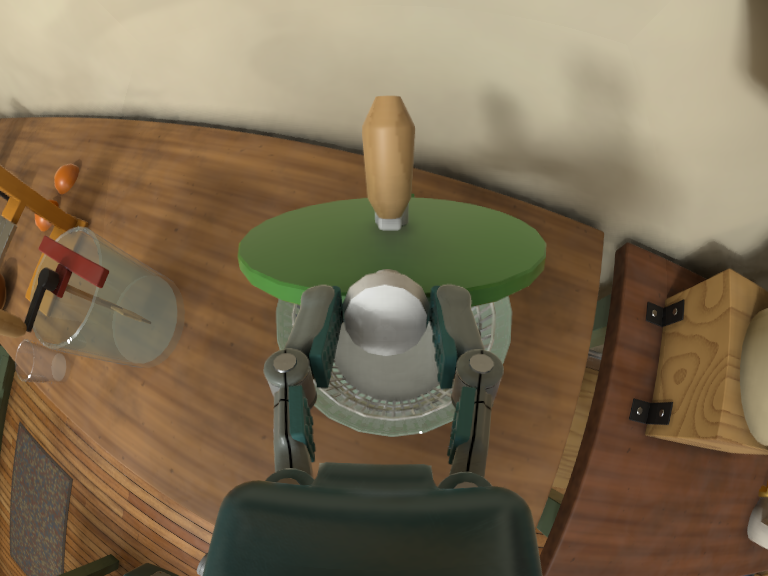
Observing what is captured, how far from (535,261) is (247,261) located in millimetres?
152

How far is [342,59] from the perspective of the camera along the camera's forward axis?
361mm

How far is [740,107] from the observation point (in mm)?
192

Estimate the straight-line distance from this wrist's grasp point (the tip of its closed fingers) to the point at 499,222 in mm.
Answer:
159

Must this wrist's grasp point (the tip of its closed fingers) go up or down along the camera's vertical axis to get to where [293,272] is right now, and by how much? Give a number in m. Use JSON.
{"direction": "up", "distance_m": 0.019}

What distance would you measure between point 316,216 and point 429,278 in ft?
0.445

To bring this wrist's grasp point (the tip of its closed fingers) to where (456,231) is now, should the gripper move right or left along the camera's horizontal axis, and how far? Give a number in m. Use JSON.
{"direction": "right", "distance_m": 0.045}

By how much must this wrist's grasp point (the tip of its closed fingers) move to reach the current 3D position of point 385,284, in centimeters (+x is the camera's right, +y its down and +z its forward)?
(0.0, -1.2, -0.6)

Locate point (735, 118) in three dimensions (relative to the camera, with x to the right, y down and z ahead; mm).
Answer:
(350, -169, 205)

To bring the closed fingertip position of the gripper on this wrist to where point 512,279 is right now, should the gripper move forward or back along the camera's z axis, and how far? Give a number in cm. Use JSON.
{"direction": "forward", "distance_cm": 4.0}

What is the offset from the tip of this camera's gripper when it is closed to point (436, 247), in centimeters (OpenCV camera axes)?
(2.8, -3.4, 7.6)

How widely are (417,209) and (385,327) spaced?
17.8 cm

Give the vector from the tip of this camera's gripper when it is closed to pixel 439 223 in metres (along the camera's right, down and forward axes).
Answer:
(0.037, -0.055, 0.120)

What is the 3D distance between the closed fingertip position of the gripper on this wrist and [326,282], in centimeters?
4.7

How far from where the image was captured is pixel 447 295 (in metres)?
0.116

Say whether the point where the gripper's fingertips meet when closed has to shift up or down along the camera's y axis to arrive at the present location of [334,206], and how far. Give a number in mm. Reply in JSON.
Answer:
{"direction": "up", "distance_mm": 79}

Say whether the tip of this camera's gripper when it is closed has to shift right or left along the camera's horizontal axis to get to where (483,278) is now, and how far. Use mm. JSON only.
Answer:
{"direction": "right", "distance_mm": 44}

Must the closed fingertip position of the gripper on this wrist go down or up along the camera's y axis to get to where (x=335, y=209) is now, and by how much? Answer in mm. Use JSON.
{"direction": "up", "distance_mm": 74}

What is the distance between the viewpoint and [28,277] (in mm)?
480

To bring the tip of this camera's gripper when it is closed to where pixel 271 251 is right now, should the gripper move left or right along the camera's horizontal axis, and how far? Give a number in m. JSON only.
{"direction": "left", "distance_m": 0.064}
